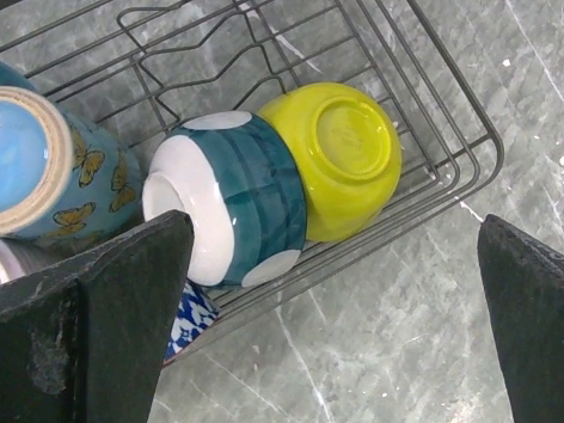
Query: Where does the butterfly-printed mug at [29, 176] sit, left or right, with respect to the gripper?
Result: left
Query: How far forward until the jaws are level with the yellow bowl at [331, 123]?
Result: approximately 14.7 cm
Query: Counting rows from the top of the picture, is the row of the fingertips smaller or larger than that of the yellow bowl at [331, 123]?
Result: larger
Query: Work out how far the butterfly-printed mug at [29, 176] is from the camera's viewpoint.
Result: approximately 28.0 cm
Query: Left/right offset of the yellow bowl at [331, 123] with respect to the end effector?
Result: left: 0.9 cm
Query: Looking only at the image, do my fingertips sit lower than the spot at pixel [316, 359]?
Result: no
